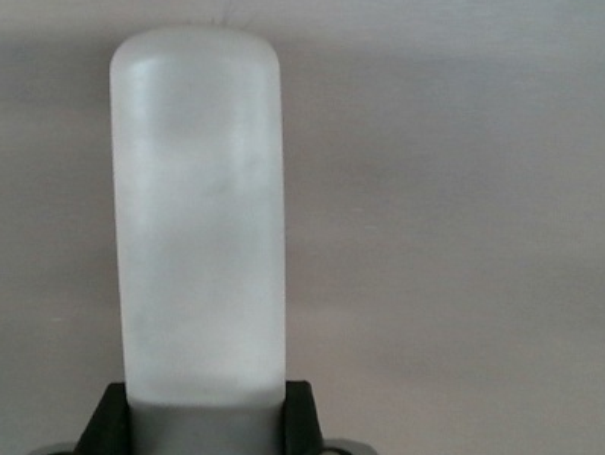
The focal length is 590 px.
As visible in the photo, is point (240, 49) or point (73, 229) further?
point (73, 229)

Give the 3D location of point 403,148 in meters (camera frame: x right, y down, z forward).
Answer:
(0.031, -0.025, 0.186)

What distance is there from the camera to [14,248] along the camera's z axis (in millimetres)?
181

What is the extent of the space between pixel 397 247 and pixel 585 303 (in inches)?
2.53

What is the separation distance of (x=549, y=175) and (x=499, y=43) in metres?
0.044

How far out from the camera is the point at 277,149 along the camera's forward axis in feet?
0.487

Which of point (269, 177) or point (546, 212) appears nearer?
point (269, 177)

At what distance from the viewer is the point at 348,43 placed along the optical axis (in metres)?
0.178

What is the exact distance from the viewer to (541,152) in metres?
0.189

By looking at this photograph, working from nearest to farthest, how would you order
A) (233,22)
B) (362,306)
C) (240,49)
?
(240,49) < (233,22) < (362,306)

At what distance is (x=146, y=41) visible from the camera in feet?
0.435

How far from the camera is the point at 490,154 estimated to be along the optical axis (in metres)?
0.188

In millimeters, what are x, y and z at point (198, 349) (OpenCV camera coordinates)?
(-25, 29, 141)

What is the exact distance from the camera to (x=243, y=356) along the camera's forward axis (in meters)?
0.145

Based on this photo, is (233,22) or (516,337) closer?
(233,22)

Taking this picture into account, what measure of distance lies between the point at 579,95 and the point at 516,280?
0.200 feet

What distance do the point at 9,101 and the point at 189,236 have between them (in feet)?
0.273

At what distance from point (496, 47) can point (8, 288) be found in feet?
0.562

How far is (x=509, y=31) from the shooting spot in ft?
0.594

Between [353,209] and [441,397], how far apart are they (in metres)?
0.071

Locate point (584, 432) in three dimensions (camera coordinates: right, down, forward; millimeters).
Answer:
(94, 69, 210)

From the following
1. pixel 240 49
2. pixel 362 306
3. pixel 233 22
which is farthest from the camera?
pixel 362 306

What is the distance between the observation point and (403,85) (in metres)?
0.182
